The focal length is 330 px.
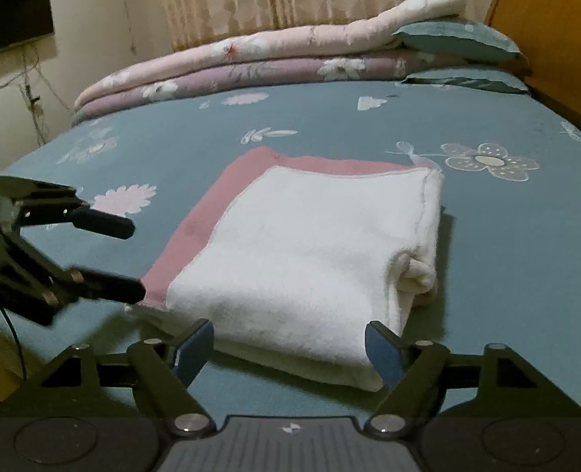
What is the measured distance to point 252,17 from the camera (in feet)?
7.287

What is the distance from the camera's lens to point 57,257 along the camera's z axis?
14.80 inches

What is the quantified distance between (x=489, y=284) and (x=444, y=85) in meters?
0.871

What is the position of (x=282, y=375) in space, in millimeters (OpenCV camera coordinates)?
(-6, 95, 212)

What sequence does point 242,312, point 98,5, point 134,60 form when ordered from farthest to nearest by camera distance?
point 134,60 → point 98,5 → point 242,312

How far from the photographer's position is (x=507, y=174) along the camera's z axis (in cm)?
39.2

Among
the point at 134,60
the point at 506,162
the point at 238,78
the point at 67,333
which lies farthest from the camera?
the point at 134,60

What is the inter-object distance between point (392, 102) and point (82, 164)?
788mm

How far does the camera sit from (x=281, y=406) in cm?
19.4

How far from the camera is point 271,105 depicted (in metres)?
0.823

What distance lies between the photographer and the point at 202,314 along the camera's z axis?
217mm

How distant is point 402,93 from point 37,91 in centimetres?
216.0

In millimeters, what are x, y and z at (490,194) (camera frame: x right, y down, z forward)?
(244, -53, 354)

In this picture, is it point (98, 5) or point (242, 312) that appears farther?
point (98, 5)

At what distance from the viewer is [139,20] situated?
2.265m

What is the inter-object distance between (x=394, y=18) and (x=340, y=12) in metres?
1.498

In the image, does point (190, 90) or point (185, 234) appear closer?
point (185, 234)

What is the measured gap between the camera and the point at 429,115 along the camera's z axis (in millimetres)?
636

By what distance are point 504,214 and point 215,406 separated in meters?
0.344

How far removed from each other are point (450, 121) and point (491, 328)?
527 mm

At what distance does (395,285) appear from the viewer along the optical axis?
0.193 meters

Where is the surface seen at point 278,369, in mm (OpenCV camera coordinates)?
(-8, 92, 216)

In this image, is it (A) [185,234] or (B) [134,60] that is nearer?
(A) [185,234]
